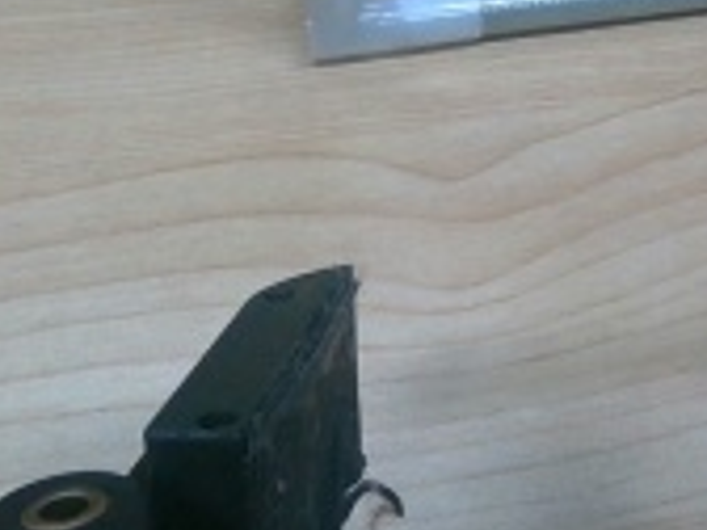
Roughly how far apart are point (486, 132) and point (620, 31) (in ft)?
0.135

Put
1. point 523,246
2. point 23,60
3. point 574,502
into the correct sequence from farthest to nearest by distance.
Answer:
point 23,60 > point 523,246 > point 574,502

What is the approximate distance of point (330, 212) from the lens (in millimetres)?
176

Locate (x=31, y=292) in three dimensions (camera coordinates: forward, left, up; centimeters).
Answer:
(17.4, 5.6, -0.5)

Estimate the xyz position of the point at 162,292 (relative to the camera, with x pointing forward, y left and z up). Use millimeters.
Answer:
(171, 33, -5)

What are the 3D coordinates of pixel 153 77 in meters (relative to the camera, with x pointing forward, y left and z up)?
(0.202, 0.040, 0.039)

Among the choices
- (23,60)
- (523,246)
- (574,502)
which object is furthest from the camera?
(23,60)

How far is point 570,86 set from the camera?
0.613 ft

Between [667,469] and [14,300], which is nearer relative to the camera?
[667,469]

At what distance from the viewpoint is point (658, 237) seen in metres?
0.163

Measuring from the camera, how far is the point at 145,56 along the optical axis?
0.206m

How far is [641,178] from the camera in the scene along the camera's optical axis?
17.1 centimetres

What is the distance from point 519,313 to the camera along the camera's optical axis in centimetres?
15.8

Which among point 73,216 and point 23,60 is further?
point 23,60

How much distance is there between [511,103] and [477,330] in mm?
54

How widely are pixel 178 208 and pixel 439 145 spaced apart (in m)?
0.051

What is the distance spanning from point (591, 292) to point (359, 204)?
0.047m

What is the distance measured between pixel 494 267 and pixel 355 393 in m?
0.071

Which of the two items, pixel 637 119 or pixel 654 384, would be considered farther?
pixel 637 119

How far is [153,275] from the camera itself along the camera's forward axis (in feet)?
0.568

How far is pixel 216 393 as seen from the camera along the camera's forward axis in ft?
0.259

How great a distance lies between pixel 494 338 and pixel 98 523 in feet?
0.316

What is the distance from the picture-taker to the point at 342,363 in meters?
0.095
